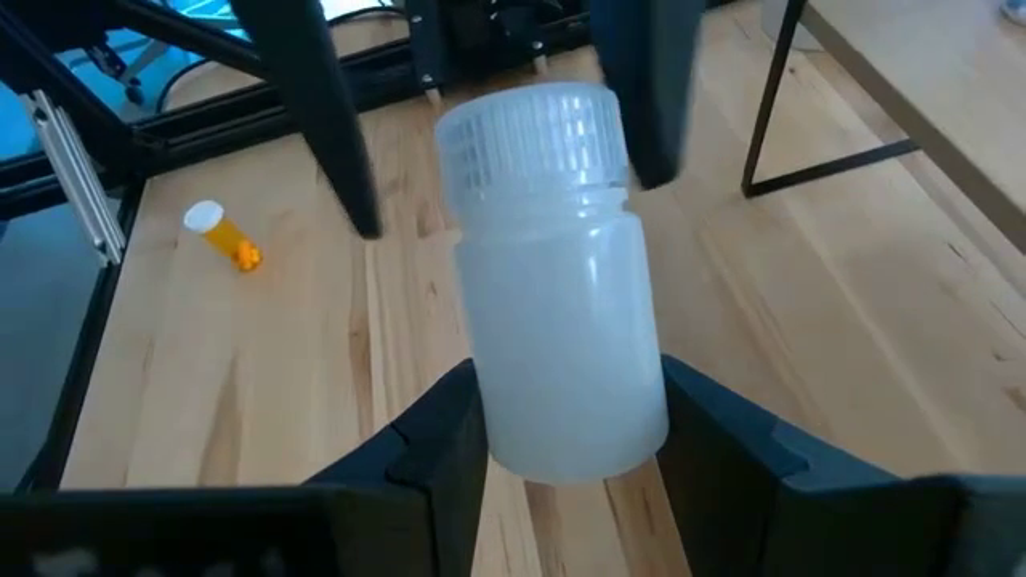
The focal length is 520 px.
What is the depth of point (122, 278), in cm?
44.7
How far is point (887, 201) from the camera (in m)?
0.351
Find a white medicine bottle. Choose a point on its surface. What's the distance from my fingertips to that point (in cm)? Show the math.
Where the fingertips would meet: at (573, 378), depth ≈ 10.9 cm
White medicine bottle: at (552, 281), depth ≈ 8.3 cm
Ahead = object depth − fingertip depth = 8.3 − 10.9 = -2.6 cm
Right of the fingertips ≈ -0.6 cm
Down from the fingertips ≈ -2.0 cm
Distance = √(ahead² + right² + down²) = √((-2.6)² + (-0.6)² + (-2.0)²) = 3.3 cm
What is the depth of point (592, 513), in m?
0.282
